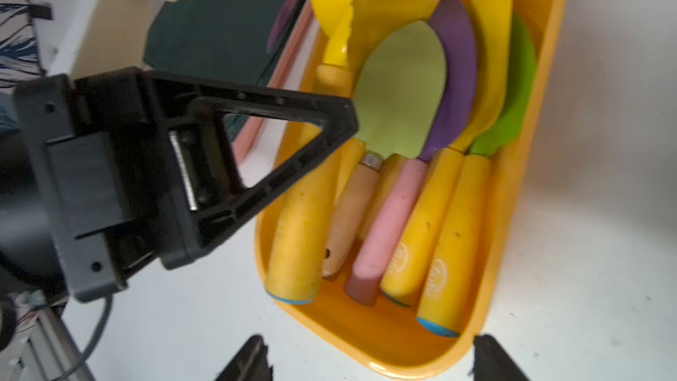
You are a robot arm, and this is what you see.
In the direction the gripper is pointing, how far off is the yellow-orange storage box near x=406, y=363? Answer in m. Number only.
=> 0.051
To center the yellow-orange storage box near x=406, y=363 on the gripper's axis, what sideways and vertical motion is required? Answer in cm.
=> right by 2.0 / down by 7.8
